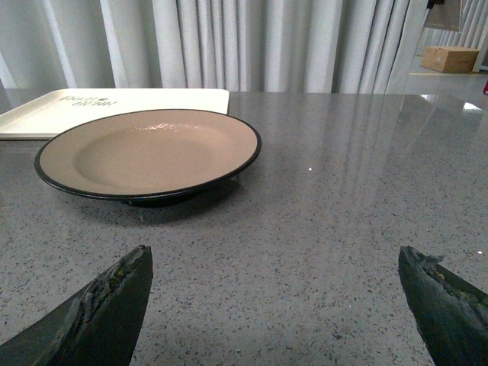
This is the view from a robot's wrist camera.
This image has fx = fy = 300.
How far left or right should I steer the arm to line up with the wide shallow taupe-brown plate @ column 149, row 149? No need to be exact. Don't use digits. Left thirteen centimetres
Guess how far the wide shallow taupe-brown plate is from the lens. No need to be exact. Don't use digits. Thirty-seven centimetres
